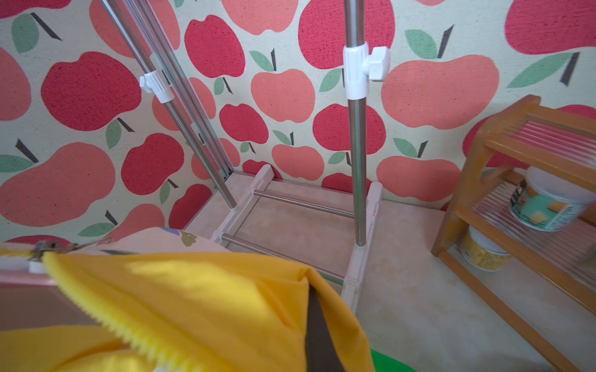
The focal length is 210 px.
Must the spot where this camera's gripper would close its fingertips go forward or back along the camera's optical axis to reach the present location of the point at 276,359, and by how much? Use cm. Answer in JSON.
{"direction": "back", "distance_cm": 3.7}

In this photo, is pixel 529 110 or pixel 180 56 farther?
pixel 180 56

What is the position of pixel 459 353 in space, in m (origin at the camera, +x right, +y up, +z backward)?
(0.268, -0.272, -0.348)

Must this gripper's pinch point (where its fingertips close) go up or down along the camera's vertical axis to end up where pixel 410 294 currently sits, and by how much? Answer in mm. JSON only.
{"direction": "down", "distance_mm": 167}

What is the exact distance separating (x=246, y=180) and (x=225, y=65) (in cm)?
35.9

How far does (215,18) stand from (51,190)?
0.50 meters

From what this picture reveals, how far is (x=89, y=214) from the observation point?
1.641 feet

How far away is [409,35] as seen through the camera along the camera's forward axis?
371 mm

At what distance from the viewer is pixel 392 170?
1.816 ft

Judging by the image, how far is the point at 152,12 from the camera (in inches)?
20.39

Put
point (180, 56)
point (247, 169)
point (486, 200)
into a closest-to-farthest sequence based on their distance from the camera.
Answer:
point (486, 200), point (180, 56), point (247, 169)

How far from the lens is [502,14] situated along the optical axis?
31.4 cm

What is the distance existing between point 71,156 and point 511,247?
82.5 cm

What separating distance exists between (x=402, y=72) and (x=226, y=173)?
667 mm

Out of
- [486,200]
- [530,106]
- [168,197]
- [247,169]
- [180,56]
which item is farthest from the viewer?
[247,169]

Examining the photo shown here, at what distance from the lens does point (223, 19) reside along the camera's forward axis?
48.2cm

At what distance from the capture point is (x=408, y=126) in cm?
46.9

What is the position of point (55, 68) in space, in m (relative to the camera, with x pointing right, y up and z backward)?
(-0.479, 0.201, -0.408)

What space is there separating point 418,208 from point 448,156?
145 millimetres

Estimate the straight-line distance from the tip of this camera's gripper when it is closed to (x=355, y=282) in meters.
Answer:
0.36

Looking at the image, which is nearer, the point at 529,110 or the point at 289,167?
the point at 529,110

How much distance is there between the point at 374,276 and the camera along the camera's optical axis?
45.6 centimetres

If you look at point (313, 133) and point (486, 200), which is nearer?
point (486, 200)

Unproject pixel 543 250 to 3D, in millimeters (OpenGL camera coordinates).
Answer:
(341, -93, -292)

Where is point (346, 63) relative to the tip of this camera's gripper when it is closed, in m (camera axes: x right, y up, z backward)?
(0.050, 0.168, -0.131)

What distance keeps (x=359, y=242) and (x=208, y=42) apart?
1.917 feet

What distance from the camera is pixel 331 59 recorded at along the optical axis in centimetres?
45.0
